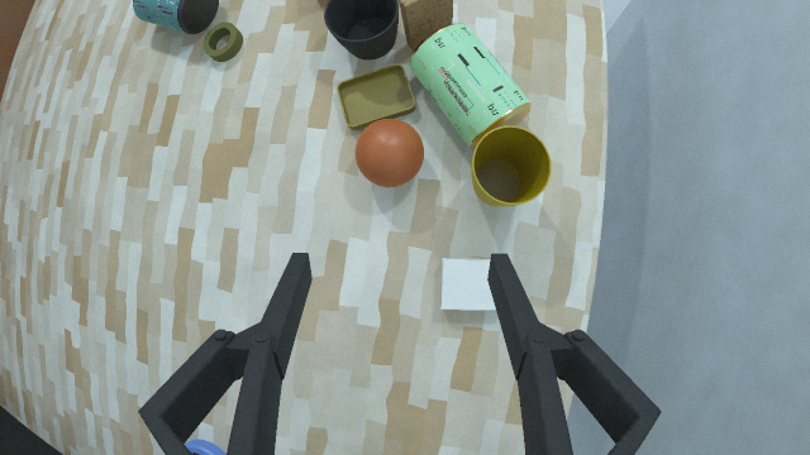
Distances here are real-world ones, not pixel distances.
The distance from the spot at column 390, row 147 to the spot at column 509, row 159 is 0.13 metres.
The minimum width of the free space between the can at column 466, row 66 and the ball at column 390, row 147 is 0.03 metres.
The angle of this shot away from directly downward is 6°.
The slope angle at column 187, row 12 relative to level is 88°.
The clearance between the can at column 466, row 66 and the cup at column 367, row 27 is 0.03 metres.
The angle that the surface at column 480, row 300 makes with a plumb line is 90°.
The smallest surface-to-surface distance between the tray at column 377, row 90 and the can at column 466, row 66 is 0.01 metres.
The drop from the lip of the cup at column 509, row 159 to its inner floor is 0.09 metres.
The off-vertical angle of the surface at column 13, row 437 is 0°.
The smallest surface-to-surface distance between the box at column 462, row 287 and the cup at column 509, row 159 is 0.05 metres.
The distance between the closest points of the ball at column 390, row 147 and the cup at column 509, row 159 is 0.05 metres.
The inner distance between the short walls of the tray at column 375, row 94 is 0.07 metres.
